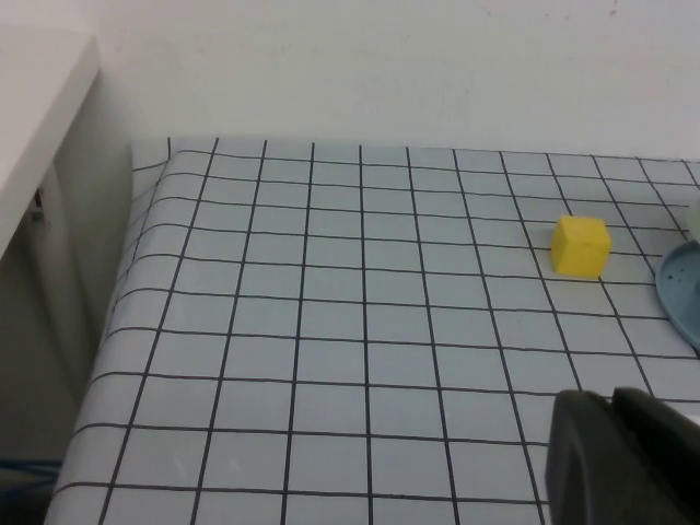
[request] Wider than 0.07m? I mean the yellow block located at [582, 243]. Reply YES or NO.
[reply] NO
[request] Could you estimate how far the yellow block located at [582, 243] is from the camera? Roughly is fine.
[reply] 55cm
